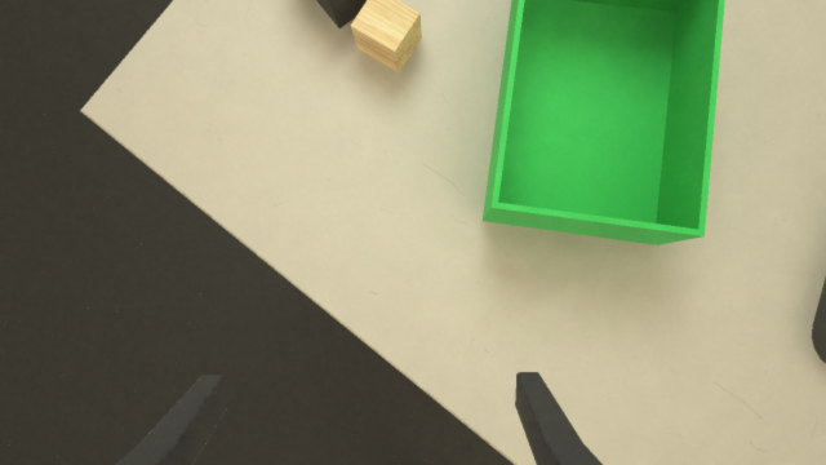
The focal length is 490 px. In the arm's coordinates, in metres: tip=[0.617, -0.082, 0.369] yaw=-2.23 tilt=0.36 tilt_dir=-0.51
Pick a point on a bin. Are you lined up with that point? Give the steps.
Bin: at (607, 118)
Where the gripper would land: (418, 316)
Error right in the picture ≈ 0.166 m
Error up in the picture ≈ 0.171 m
Picture right, in the arm's axes = (cos(yaw), sin(yaw)) = (cos(-2.23), sin(-2.23)) = (-0.612, -0.790)
Picture up, in the arm's axes = (-sin(yaw), cos(yaw)) = (0.790, -0.612)
Move = error right × picture right + error up × picture up = 0.166 × (-0.612, -0.790) + 0.171 × (0.790, -0.612) = (0.033, -0.236) m
New position = tip + move = (0.617, -0.082) + (0.033, -0.236) = (0.650, -0.318) m
Distance to move = √(0.033² + (-0.236)²) = 0.238 m
Lined up (within 0.02 m)? 0.238 ≥ 0.02, so no
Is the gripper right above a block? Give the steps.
Block: at (387, 31)
Where the gripper would land: (418, 316)
Error right in the picture ≈ -0.022 m
Error up in the picture ≈ 0.236 m
Picture right, in the arm's axes = (cos(yaw), sin(yaw)) = (cos(-2.23), sin(-2.23)) = (-0.612, -0.790)
Picture up, in the arm's axes = (-sin(yaw), cos(yaw)) = (0.790, -0.612)
Move = error right × picture right + error up × picture up = -0.022 × (-0.612, -0.790) + 0.236 × (0.790, -0.612) = (0.200, -0.127) m
New position = tip + move = (0.617, -0.082) + (0.200, -0.127) = (0.817, -0.209) m
Distance to move = √(0.200² + (-0.127)²) = 0.237 m
Lined up (within 0.02 m)? 0.237 ≥ 0.02, so no
